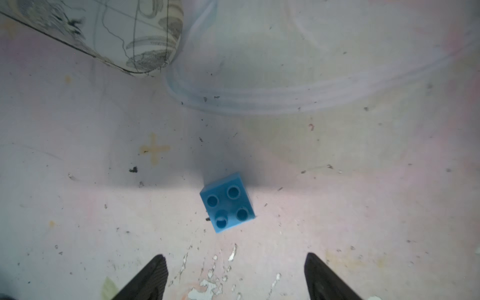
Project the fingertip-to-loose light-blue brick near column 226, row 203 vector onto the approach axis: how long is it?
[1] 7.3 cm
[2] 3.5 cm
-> 2
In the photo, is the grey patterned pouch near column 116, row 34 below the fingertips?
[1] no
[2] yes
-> 1
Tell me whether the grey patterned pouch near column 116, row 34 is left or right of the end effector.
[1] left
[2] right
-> 1
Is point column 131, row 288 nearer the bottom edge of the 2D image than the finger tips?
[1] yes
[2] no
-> 1
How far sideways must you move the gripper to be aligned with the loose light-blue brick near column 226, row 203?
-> 0.6 cm left
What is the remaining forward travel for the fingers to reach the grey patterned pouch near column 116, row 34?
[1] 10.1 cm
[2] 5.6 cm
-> 2
